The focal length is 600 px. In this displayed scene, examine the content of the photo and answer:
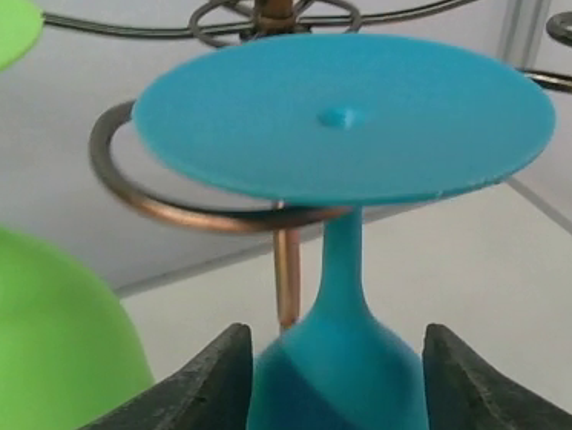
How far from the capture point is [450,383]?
0.357 feet

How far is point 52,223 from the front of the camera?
1.857 ft

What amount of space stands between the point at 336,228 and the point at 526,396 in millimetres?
55

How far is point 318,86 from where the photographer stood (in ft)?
0.393

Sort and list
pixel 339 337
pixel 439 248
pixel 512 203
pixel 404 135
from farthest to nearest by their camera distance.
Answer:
pixel 512 203
pixel 439 248
pixel 339 337
pixel 404 135

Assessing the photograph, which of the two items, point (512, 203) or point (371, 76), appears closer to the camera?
point (371, 76)

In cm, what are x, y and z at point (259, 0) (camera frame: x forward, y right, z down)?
(19.9, -0.8, -6.8)

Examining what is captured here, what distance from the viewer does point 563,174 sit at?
66.4 cm

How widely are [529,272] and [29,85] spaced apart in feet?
1.560

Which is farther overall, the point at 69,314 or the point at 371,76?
the point at 69,314

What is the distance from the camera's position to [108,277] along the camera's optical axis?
2.029 feet

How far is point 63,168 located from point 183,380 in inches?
18.75

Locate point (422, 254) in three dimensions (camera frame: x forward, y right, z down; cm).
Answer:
(60.1, 14.0, 4.0)

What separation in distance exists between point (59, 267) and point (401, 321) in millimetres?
380

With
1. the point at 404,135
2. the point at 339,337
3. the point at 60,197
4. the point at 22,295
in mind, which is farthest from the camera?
the point at 60,197

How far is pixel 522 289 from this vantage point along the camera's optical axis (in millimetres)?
558

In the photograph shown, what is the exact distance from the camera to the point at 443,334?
12.9 centimetres

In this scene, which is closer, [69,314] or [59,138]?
[69,314]

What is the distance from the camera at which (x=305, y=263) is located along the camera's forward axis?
590 mm

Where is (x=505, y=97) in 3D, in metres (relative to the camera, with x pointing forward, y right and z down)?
(0.111, 0.041, -0.022)

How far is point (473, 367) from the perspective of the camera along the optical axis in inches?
4.20

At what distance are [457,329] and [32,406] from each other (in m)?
0.408
